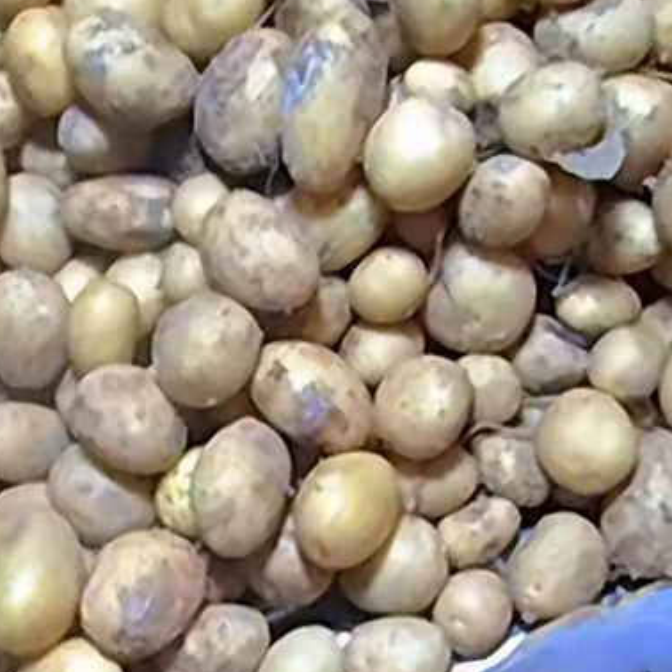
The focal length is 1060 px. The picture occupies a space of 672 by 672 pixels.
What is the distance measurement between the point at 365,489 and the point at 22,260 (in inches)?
7.85

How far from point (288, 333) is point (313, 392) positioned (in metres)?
0.03

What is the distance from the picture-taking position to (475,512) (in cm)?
45.7

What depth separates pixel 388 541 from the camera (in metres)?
0.43

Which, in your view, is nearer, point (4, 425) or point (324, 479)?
point (324, 479)

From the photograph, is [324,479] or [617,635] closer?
[617,635]

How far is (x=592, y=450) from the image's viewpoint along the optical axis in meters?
0.44

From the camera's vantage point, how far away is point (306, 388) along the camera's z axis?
0.43 metres

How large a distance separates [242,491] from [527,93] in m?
0.19

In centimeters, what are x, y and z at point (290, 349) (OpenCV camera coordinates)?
(-1.9, 0.5, 44.2)

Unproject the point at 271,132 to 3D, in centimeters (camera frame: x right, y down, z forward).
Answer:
(-2.7, -8.4, 43.4)

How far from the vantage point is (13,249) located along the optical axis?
487mm

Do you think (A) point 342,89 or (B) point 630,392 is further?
(B) point 630,392

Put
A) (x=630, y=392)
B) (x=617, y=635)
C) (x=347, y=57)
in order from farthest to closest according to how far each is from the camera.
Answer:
(x=630, y=392), (x=347, y=57), (x=617, y=635)

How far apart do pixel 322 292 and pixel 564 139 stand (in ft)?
0.39

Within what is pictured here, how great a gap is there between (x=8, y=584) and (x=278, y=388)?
128 millimetres

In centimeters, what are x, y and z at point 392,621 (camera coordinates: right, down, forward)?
(2.3, 11.6, 43.9)

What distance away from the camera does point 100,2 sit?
465mm

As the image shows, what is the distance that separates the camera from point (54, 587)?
1.342 ft

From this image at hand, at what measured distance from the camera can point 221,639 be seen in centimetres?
43.4

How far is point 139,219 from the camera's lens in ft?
1.54

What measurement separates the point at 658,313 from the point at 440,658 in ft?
0.58

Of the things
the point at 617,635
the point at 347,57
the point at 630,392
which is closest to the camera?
the point at 617,635
